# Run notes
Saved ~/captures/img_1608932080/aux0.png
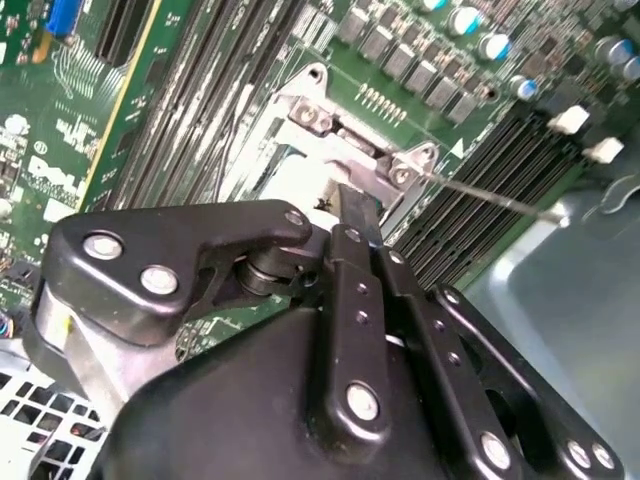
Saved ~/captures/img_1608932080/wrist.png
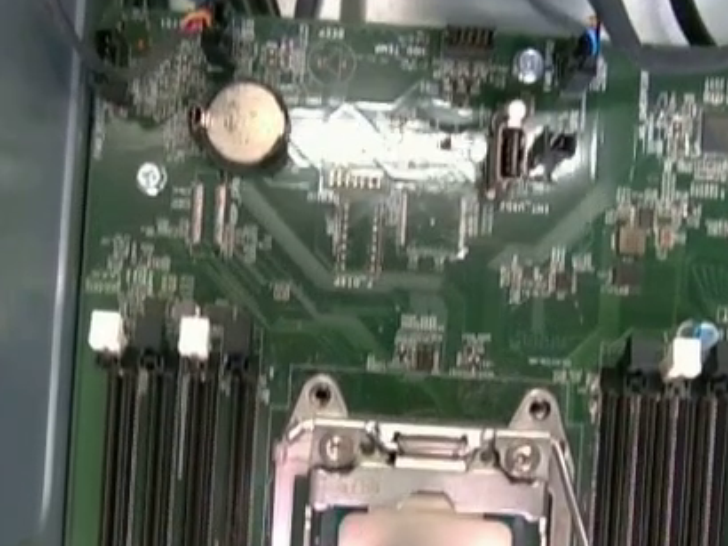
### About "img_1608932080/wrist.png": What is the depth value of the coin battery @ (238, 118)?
173 mm.

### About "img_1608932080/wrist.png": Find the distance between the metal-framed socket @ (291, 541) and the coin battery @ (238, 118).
106 mm.

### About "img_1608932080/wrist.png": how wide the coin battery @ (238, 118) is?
22 mm.

